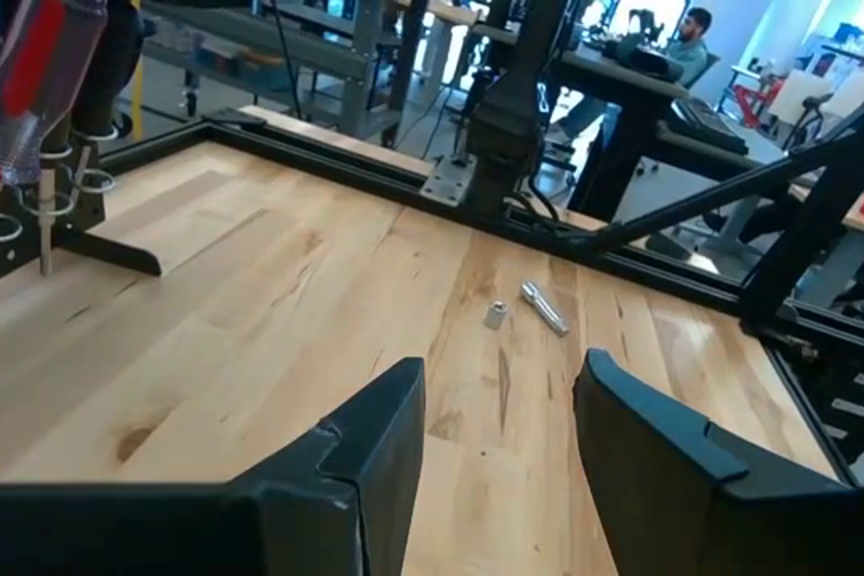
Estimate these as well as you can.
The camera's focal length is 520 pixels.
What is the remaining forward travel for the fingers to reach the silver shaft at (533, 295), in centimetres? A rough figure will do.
40 cm or so.

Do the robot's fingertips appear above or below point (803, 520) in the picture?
In the picture, the robot's fingertips are above point (803, 520).

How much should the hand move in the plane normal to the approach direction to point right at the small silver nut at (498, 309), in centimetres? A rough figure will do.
You'd move 3 cm to the right and 12 cm down.

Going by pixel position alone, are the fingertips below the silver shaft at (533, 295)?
Yes.

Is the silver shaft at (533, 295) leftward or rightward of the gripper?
Right, as far as I can tell.

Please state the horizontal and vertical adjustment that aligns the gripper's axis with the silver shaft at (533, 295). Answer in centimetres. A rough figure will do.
The in-plane displacement from the gripper axis to the silver shaft at (533, 295) amounts to 7 cm to the right and 13 cm down.

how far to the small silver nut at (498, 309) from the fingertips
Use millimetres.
371 mm.

